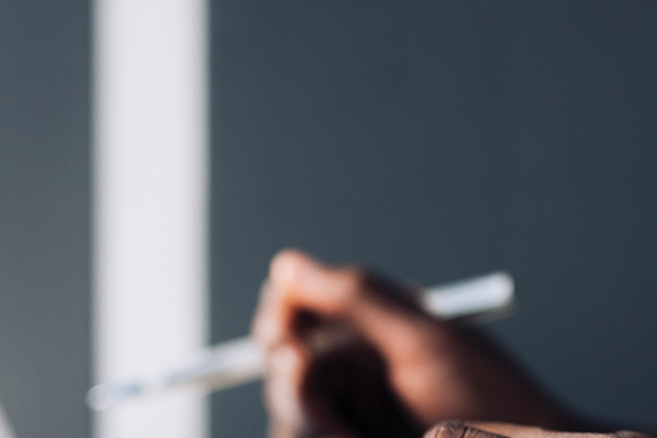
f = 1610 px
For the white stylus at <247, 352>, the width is 1 cm.
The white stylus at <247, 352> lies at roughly 57 cm from the camera.
